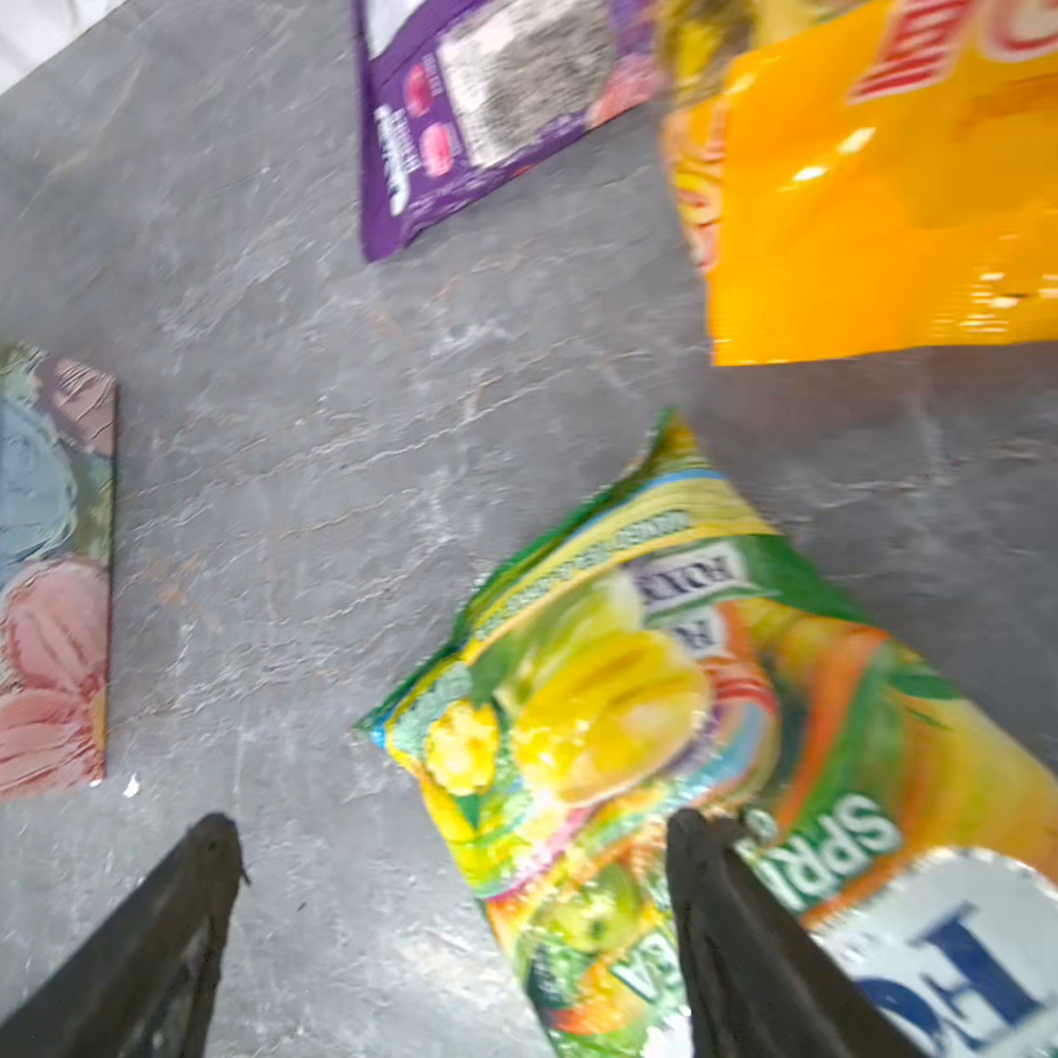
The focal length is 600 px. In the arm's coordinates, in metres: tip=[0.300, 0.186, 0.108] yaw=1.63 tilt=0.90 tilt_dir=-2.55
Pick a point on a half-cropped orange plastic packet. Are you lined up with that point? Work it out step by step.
Half-cropped orange plastic packet: at (990, 170)
Where the gripper would land, going straight down: (580, 790)
Gap right in the picture ≈ 0.098 m
Gap up in the picture ≈ 0.118 m
Picture right, in the arm's axes = (cos(yaw), sin(yaw)) = (cos(1.63), sin(1.63)) = (-0.059, 0.998)
Picture up, in the arm's axes = (-sin(yaw), cos(yaw)) = (-0.998, -0.059)
Move = gap right × picture right + gap up × picture up = 0.098 × (-0.059, 0.998) + 0.118 × (-0.998, -0.059) = (-0.124, 0.091) m
New position = tip + move = (0.300, 0.186) + (-0.124, 0.091) = (0.176, 0.277) m
Distance to move = √((-0.124)² + 0.091²) = 0.154 m
Lined up (within 0.02 m)? 0.154 ≥ 0.02, so no
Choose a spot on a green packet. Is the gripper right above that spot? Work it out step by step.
Green packet: at (655, 670)
Where the gripper would land, going straight down: (580, 790)
Gap right in the picture ≈ 0.021 m
Gap up in the picture ≈ 0.027 m
Picture right, in the arm's axes = (cos(yaw), sin(yaw)) = (cos(1.63), sin(1.63)) = (-0.059, 0.998)
Picture up, in the arm's axes = (-sin(yaw), cos(yaw)) = (-0.998, -0.059)
Move = gap right × picture right + gap up × picture up = 0.021 × (-0.059, 0.998) + 0.027 × (-0.998, -0.059) = (-0.028, 0.019) m
New position = tip + move = (0.300, 0.186) + (-0.028, 0.019) = (0.272, 0.205) m
Distance to move = √((-0.028)² + 0.019²) = 0.034 m
Lined up (within 0.02 m)? 0.034 ≥ 0.02, so no
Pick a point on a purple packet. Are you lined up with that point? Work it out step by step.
Purple packet: at (490, 82)
Where the gripper would land, going straight down: (580, 790)
Gap right in the picture ≈ -0.021 m
Gap up in the picture ≈ 0.225 m
Picture right, in the arm's axes = (cos(yaw), sin(yaw)) = (cos(1.63), sin(1.63)) = (-0.059, 0.998)
Picture up, in the arm's axes = (-sin(yaw), cos(yaw)) = (-0.998, -0.059)
Move = gap right × picture right + gap up × picture up = -0.021 × (-0.059, 0.998) + 0.225 × (-0.998, -0.059) = (-0.223, -0.034) m
New position = tip + move = (0.300, 0.186) + (-0.223, -0.034) = (0.077, 0.152) m
Distance to move = √((-0.223)² + (-0.034)²) = 0.226 m
Lined up (within 0.02 m)? 0.226 ≥ 0.02, so no
